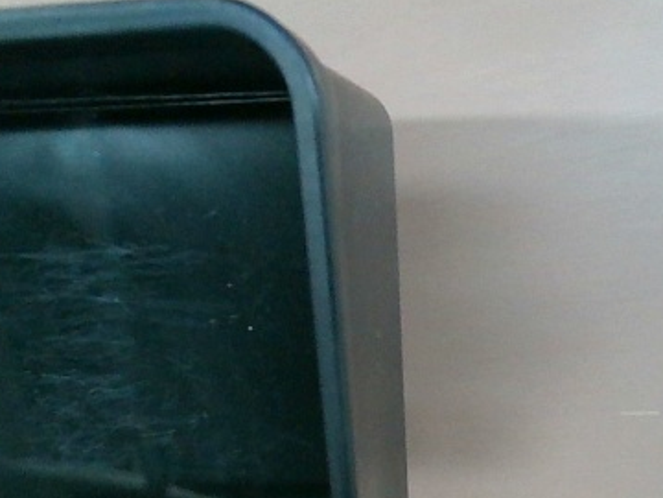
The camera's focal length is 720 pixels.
Q1. Say whether the surface at (30, 159) is located less than 40 centimetres from the camera that shot this.
A1. yes

Q2. what is distance of the spot near (461, 325) to the camera
(in centimetres) Reply in plain English.
A2. Its depth is about 26.6 centimetres.

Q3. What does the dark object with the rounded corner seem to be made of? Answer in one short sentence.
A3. It seems to be made of plastic.

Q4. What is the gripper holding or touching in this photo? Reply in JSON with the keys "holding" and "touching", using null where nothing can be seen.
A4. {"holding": null, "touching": null}

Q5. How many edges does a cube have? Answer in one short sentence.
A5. A cube has twelve edges.

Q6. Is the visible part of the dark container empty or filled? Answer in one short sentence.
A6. The visible part of the container looks empty.

